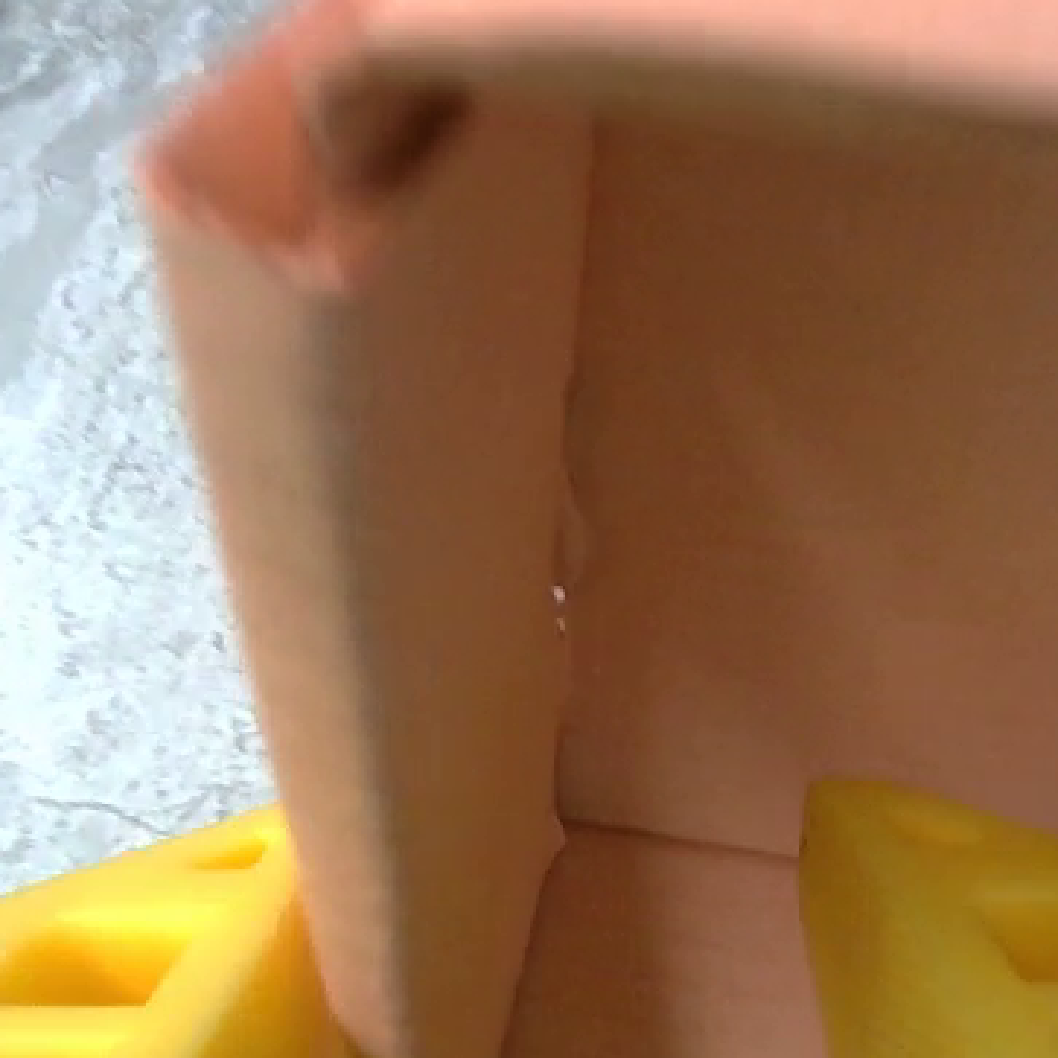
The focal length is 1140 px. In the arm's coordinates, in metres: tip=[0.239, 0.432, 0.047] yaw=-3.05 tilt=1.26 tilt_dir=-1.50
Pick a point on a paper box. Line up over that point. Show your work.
Paper box: at (802, 304)
Going straight down, the gripper lands at: (572, 964)
Gap right in the picture ≈ 0.012 m
Gap up in the picture ≈ 0.012 m
Picture right, in the arm's axes = (cos(yaw), sin(yaw)) = (cos(-3.05), sin(-3.05)) = (-0.996, -0.091)
Picture up, in the arm's axes = (-sin(yaw), cos(yaw)) = (0.091, -0.996)
Move = gap right * picture right + gap up * picture up = 0.012 * (-0.996, -0.091) + 0.012 * (0.091, -0.996) = (-0.011, -0.013) m
New position = tip + move = (0.239, 0.432) + (-0.011, -0.013) = (0.228, 0.419) m
Length of the move = sqrt((-0.011)^2 + (-0.013)^2) = 0.017 m
Lined up before moving (within 0.02 m)? 0.017 < 0.02, so yes
